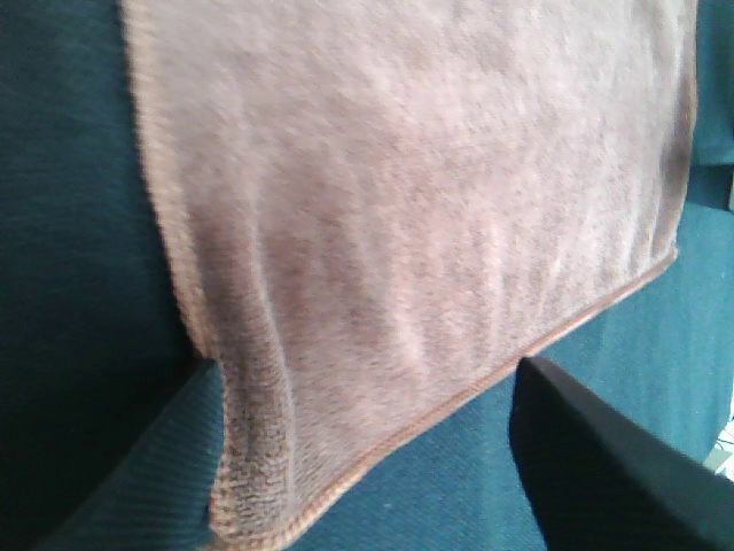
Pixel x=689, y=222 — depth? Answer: Around 374 mm.
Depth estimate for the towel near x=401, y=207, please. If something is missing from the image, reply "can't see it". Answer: 161 mm, roughly.
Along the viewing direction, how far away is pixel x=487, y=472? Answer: 217 mm.
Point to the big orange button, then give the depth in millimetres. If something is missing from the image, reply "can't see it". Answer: can't see it
